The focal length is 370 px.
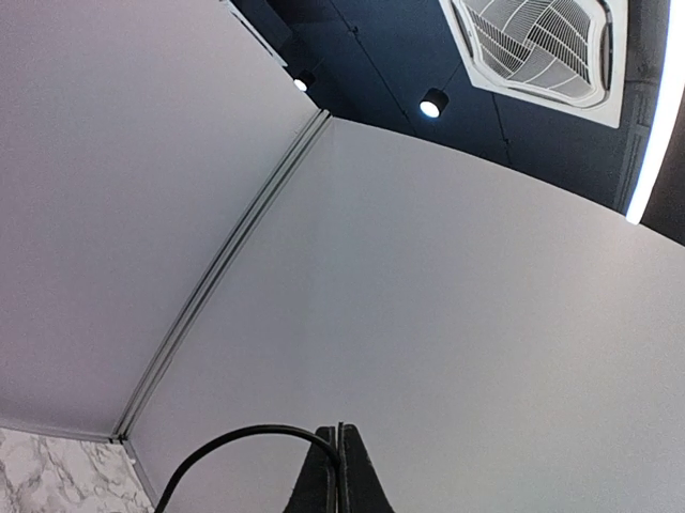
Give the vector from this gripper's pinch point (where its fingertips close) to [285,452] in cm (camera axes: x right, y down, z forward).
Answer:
(-8.2, 28.1, 46.0)

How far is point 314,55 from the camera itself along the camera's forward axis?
400.3 cm

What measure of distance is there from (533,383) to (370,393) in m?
0.241

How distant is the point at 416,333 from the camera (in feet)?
1.761

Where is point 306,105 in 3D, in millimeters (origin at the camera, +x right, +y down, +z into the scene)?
(-62, -344, 806)

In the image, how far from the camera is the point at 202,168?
2.287 feet

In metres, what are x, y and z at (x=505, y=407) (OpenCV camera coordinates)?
(0.230, 0.206, 0.428)

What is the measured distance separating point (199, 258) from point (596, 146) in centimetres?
316.4

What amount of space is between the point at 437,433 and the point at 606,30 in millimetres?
1644

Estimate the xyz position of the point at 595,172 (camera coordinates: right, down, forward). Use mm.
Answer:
(2406, -747, 2746)

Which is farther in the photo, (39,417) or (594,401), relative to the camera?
(39,417)

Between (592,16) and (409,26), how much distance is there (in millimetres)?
2090

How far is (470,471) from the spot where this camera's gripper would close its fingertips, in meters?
0.440

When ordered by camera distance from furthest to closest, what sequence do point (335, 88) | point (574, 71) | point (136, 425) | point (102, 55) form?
point (335, 88) > point (574, 71) > point (136, 425) > point (102, 55)

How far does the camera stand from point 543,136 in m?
2.898

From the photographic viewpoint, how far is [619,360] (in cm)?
36.7

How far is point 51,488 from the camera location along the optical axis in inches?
17.63

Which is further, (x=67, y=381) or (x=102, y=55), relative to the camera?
(x=67, y=381)

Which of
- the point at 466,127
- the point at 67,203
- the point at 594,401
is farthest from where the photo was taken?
the point at 466,127

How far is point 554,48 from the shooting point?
1325 mm

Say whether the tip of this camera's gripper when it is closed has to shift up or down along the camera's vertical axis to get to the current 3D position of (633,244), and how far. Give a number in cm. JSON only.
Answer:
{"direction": "up", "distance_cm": 6.6}

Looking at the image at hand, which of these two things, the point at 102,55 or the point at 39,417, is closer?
the point at 102,55

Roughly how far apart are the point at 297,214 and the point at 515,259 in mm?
443

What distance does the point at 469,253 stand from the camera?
543 millimetres

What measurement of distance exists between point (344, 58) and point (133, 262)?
12.654ft

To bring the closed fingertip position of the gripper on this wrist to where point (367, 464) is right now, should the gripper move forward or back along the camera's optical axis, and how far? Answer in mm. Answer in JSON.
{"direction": "back", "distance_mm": 21}

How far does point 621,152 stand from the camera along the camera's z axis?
2.289 meters
